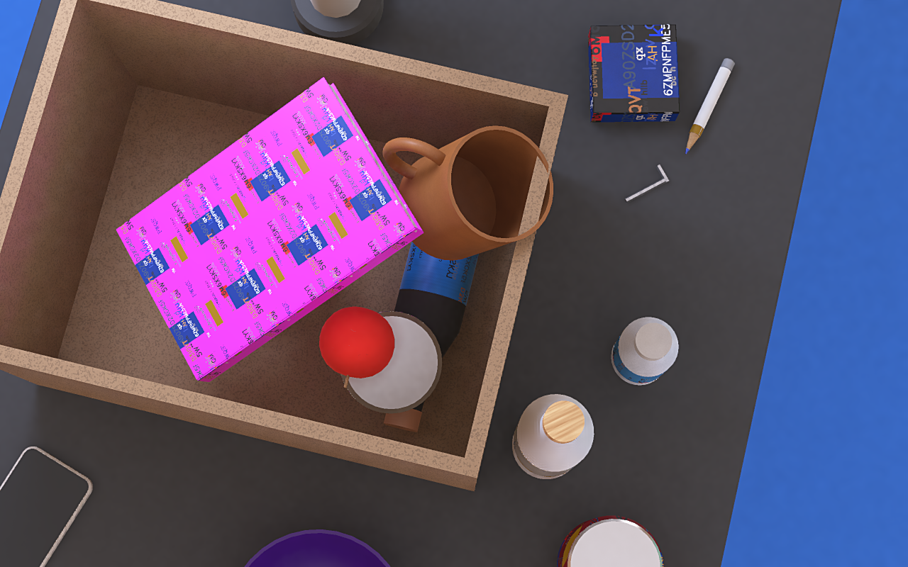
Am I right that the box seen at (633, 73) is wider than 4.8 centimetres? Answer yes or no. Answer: yes
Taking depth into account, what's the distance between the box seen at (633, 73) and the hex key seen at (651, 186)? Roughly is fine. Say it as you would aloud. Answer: ten centimetres
